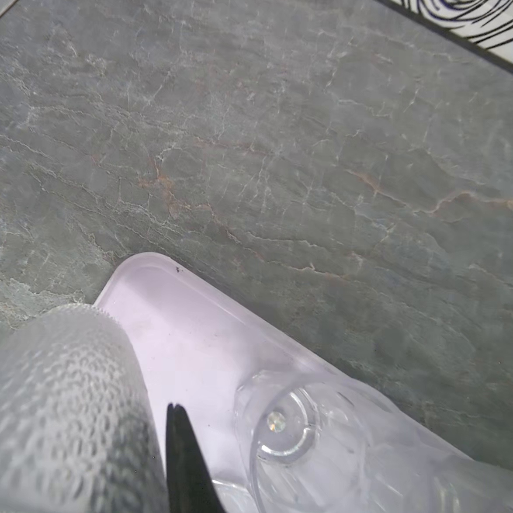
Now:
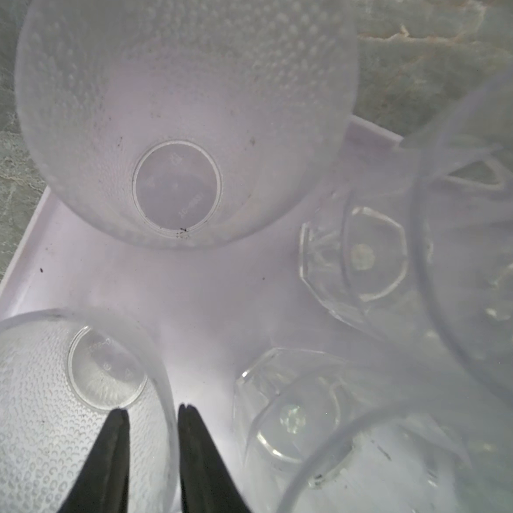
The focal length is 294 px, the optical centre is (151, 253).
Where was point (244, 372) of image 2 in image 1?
hidden
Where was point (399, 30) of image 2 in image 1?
[308, 265]
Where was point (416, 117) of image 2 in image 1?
[317, 324]
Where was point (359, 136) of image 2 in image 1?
[277, 335]
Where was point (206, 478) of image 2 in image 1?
on the gripper
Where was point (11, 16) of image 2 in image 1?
[62, 214]
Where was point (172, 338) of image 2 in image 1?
hidden
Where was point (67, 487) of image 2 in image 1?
out of view
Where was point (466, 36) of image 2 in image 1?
[349, 275]
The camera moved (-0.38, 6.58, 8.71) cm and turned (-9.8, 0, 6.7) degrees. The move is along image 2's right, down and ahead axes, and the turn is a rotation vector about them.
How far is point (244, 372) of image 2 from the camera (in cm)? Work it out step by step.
Same point in image 1: hidden, so can't triangulate
Depth ≈ 15.7 cm
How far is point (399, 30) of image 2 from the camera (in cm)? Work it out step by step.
Same point in image 1: (308, 265)
Lens distortion: small, but non-square pixels can throw off triangulation
Depth ≈ 16.2 cm
